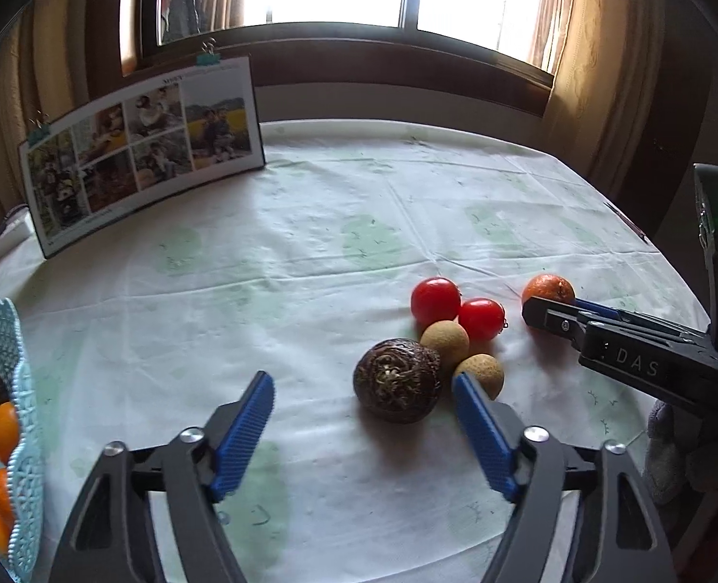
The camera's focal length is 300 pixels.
(1) Check if the dark wrinkled fruit at (395, 380) is closer to camera than the photo board at (142, 146).
Solution: Yes
(2) what is the distance from camera to the spot at pixel (540, 254) minus the distance to the spot at pixel (563, 353)
Solution: Roughly 7.5 centimetres
(3) Which of the spot at pixel (138, 485) and the spot at pixel (271, 300) is at the greater distance from the camera?
Solution: The spot at pixel (271, 300)
(4) Determine the distance from the photo board at (142, 146) to the dark wrinkled fruit at (395, 380).
Solution: Roughly 32.5 centimetres
